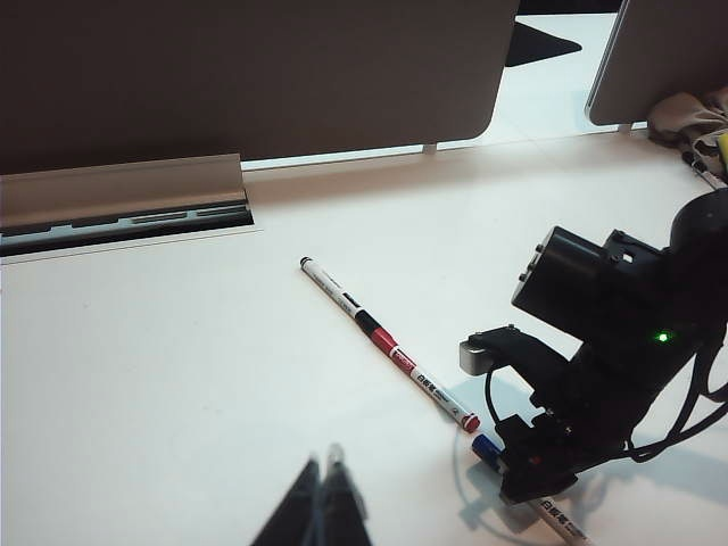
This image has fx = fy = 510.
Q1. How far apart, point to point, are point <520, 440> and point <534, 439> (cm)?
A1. 1.0 cm

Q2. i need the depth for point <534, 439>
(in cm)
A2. 38.7 cm

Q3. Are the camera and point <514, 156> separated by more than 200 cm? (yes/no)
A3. No

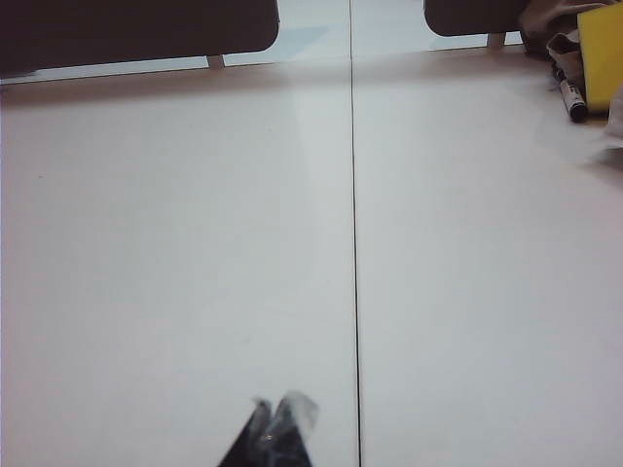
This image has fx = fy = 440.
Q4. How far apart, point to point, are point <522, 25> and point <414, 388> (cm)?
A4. 54.2 cm

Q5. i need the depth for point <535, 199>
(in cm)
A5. 33.6 cm

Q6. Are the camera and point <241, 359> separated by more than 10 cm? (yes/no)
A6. Yes

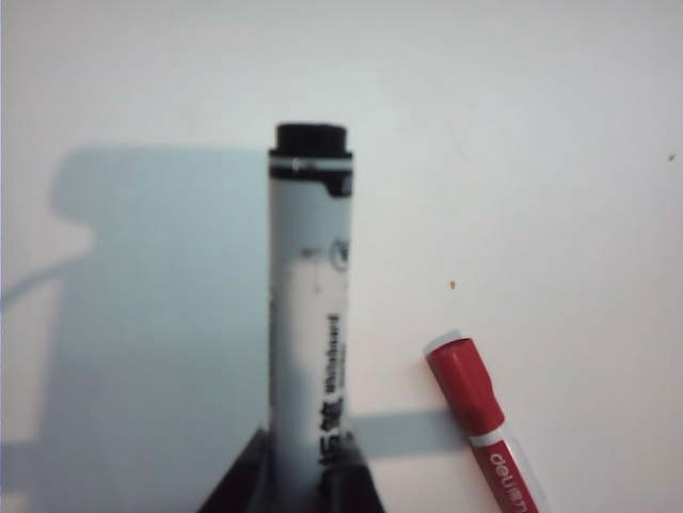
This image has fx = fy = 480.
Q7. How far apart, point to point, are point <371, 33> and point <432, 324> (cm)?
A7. 11.7 cm

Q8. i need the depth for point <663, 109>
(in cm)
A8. 21.5 cm

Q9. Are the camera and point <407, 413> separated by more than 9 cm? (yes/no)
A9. Yes

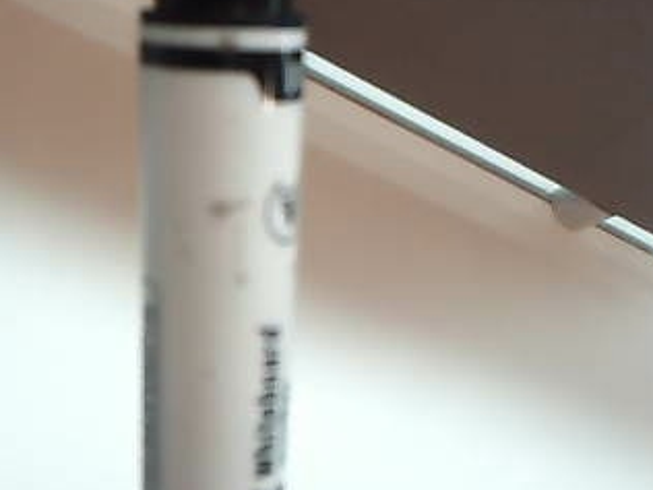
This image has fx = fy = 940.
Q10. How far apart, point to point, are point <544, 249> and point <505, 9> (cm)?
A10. 14.6 cm

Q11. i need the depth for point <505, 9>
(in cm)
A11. 32.4 cm

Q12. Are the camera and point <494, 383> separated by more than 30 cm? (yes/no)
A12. Yes

